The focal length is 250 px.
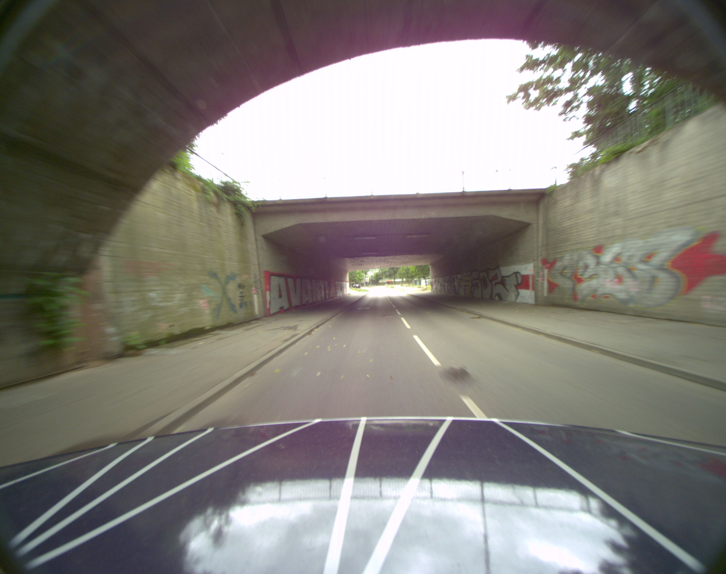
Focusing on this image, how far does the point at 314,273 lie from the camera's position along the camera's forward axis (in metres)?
23.6

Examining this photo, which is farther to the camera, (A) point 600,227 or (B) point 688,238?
(A) point 600,227

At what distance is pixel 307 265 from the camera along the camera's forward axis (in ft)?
70.5

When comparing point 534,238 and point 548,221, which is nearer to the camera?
point 548,221

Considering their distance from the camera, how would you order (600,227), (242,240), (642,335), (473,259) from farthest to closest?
(473,259) > (242,240) > (600,227) > (642,335)

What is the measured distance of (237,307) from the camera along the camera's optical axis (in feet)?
35.8

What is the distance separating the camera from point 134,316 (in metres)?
6.38

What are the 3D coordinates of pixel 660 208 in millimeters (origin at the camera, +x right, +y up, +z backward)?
(8630, 2358, -7427)

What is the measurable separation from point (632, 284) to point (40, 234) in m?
14.5

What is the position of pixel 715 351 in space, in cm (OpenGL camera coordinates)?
(691, -121, -502)

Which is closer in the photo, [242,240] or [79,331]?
[79,331]

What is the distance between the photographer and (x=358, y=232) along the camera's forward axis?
1529 centimetres

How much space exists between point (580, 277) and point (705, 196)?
14.6 feet

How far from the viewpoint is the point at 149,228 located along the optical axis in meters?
7.11

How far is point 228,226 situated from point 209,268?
2.45m

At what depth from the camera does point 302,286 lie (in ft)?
64.3

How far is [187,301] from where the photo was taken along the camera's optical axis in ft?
26.8

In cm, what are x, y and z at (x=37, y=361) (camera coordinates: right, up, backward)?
(-565, -123, -441)

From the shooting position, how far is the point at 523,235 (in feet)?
46.2

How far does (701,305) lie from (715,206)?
2438mm

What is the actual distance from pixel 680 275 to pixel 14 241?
1417 centimetres

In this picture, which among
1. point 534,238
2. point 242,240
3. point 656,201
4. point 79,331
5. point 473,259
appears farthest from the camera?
point 473,259

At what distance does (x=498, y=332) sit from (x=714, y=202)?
19.3 ft
